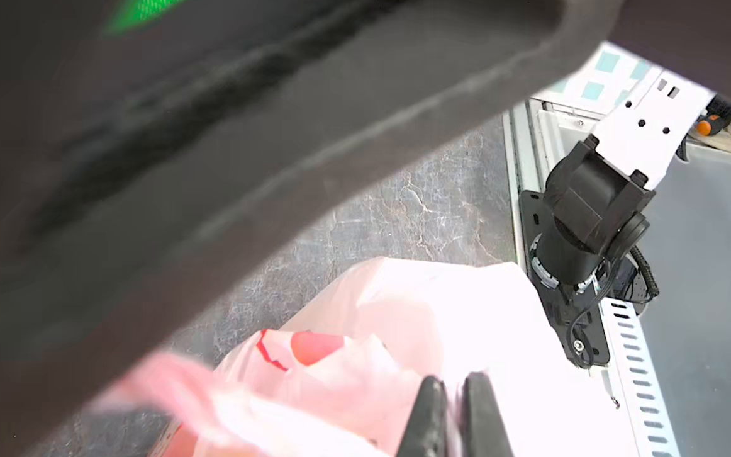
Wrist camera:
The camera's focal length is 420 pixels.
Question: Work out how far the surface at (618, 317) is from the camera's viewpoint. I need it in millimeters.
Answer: 400

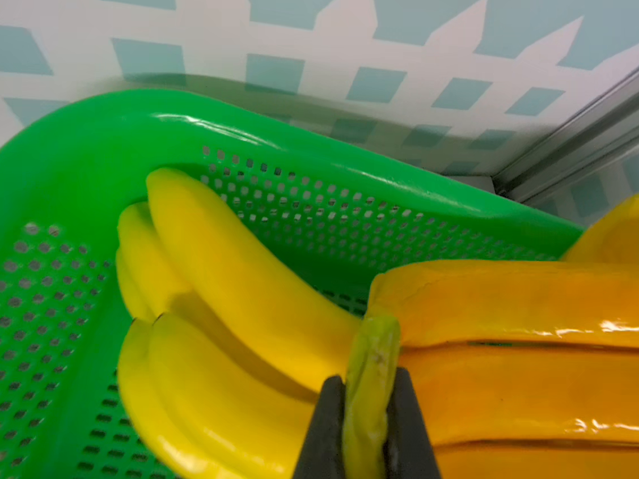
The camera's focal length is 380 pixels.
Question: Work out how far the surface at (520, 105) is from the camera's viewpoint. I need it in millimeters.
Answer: 262

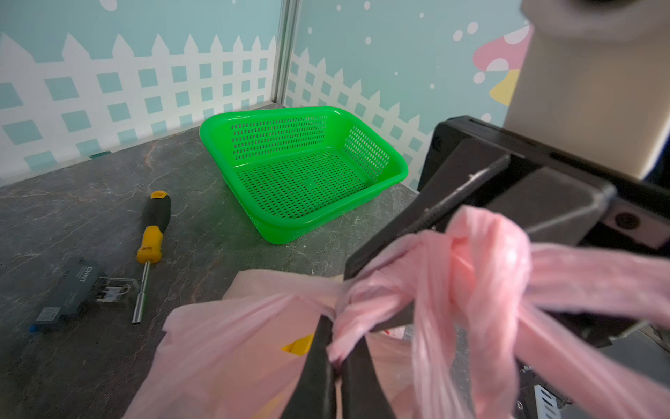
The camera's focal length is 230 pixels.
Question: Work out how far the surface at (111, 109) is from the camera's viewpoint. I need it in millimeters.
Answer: 420

